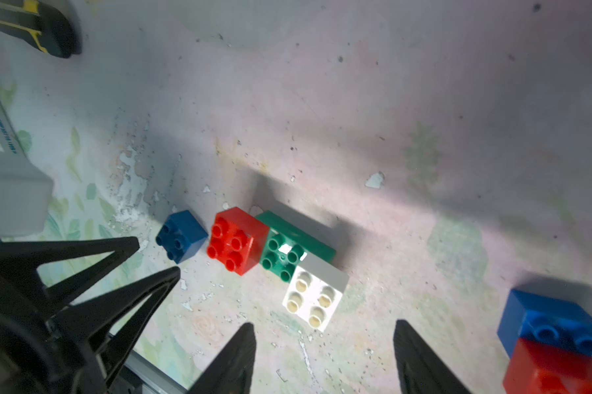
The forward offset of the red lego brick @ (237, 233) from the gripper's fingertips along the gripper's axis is 5.9 cm.
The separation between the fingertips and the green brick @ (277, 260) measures 7.4 cm.
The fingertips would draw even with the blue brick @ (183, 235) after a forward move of 9.7 cm.
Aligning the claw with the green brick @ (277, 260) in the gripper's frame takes 3.0 cm to the left and 2.1 cm down.
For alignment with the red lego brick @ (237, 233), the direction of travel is left.
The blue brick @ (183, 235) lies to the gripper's left.
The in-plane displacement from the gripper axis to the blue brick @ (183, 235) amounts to 11.9 cm to the left and 2.4 cm down.
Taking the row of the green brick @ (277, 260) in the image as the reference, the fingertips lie below it.
